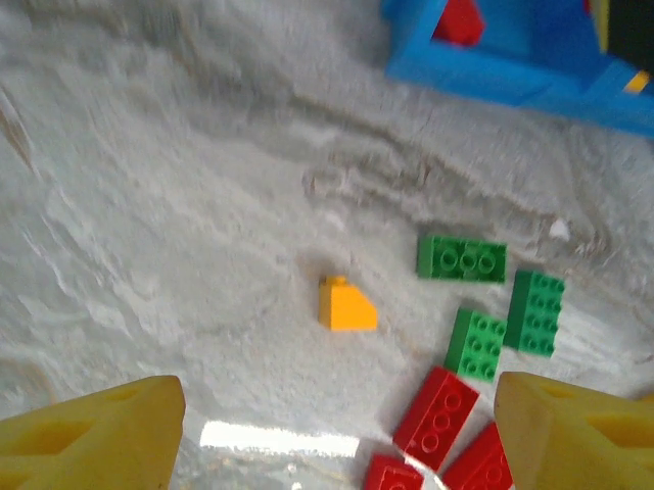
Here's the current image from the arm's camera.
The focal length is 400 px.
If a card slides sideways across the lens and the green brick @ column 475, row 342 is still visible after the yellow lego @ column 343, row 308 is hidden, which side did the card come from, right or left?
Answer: left
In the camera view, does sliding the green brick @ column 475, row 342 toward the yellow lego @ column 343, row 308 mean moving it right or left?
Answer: left
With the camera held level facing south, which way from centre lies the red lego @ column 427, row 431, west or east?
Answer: west
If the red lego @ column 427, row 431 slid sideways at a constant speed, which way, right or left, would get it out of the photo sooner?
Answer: right
